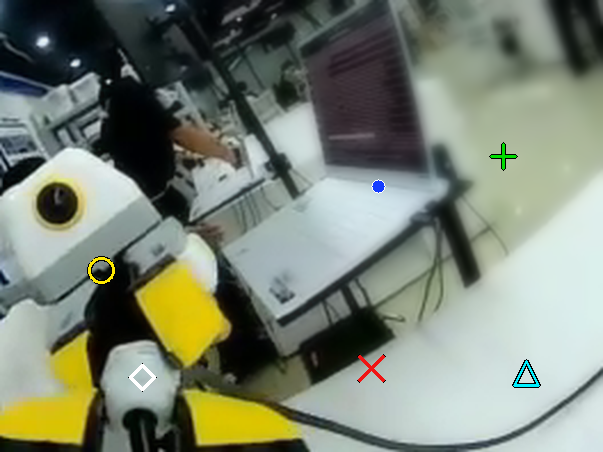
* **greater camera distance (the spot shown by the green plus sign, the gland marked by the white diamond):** The spot shown by the green plus sign.
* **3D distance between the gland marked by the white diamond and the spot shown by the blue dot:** 61.7 centimeters.
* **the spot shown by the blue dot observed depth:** 70.9 centimeters.
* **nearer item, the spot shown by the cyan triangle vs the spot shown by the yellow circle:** The spot shown by the yellow circle.
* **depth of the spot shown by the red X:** 58.8 centimeters.
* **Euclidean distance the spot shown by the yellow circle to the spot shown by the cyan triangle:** 42.1 centimeters.
